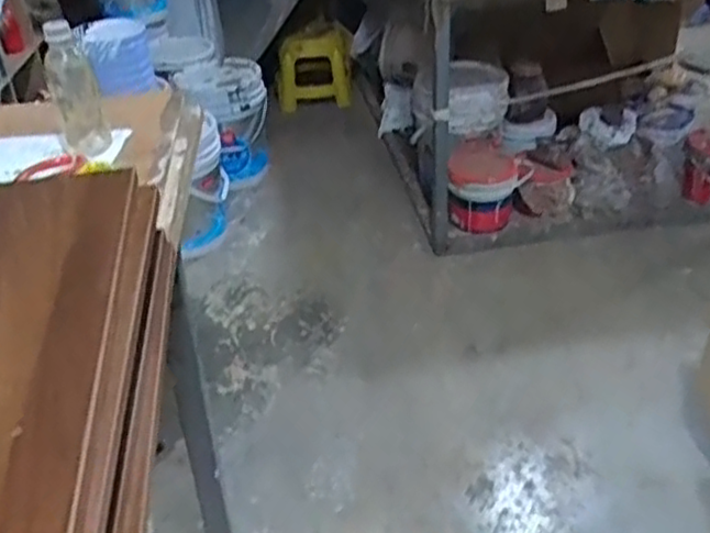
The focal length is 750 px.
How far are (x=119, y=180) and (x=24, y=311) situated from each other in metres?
0.199

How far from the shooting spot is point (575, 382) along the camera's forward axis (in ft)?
5.648

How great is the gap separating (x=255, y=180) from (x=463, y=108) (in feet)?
2.443

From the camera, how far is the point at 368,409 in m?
1.728

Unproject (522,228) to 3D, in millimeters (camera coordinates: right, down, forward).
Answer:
(499, -115, 2232)

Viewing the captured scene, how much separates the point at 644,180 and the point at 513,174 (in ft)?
1.251

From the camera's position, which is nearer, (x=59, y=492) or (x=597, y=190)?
(x=59, y=492)

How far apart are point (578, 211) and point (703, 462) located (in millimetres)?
904

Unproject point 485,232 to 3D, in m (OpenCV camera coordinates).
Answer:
(0.385, -0.101, 2.216)

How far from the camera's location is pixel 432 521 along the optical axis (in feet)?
4.904

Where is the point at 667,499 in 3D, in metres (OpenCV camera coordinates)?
(0.588, 0.438, 1.419)

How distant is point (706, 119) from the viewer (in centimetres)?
247.3

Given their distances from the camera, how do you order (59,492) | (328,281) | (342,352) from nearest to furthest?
1. (59,492)
2. (342,352)
3. (328,281)

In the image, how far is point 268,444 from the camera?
159.9 cm

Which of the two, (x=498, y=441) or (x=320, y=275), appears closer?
(x=498, y=441)

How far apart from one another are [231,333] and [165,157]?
1.052 metres

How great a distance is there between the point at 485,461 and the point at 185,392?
78.2 centimetres

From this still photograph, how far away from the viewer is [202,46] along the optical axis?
8.950 feet

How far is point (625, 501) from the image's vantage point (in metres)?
1.476

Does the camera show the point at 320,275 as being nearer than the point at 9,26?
Yes

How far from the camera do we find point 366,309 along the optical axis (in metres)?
1.994

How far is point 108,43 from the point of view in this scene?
7.316ft

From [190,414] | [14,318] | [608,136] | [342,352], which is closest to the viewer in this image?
[14,318]
